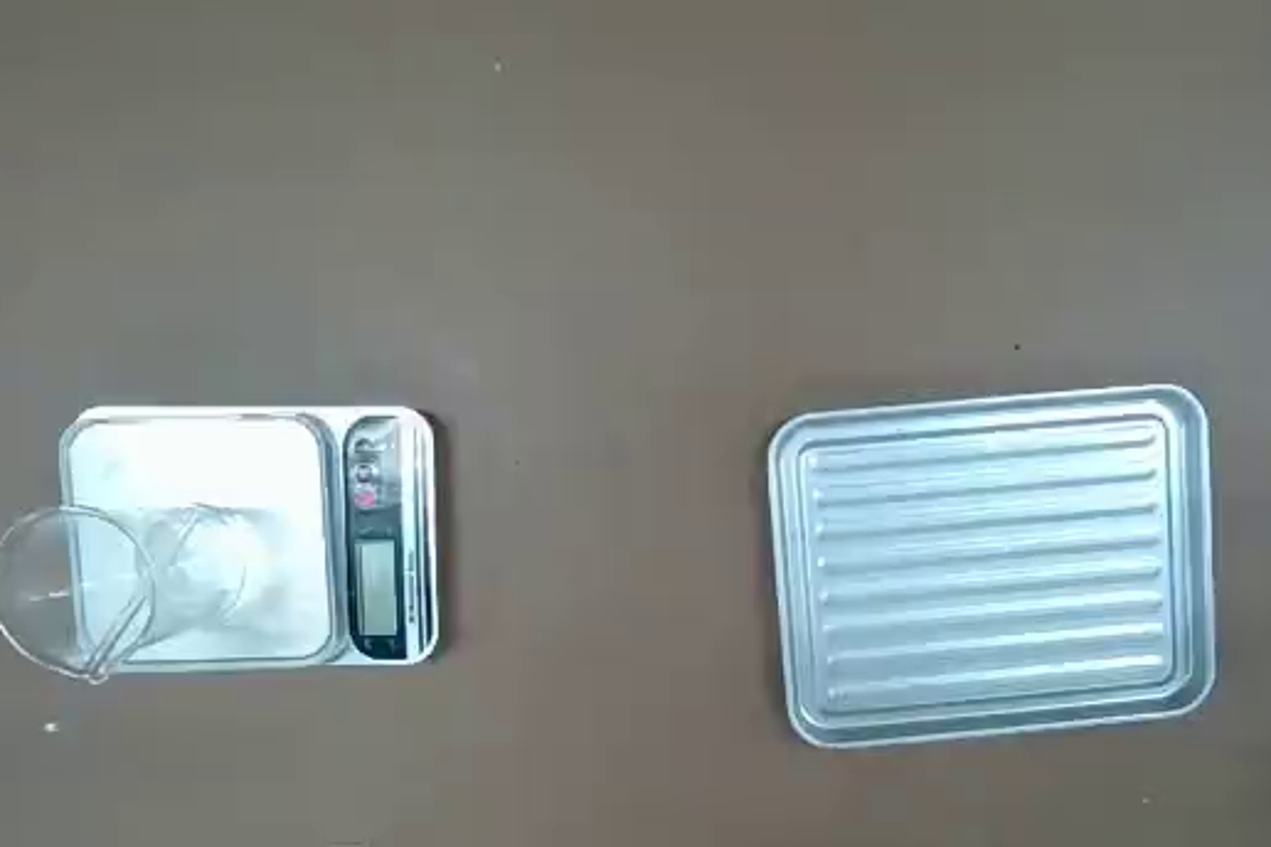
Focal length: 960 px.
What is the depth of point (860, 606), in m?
0.57
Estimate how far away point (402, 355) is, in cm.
55.1
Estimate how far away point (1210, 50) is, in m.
0.54
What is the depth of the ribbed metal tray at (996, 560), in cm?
56.9
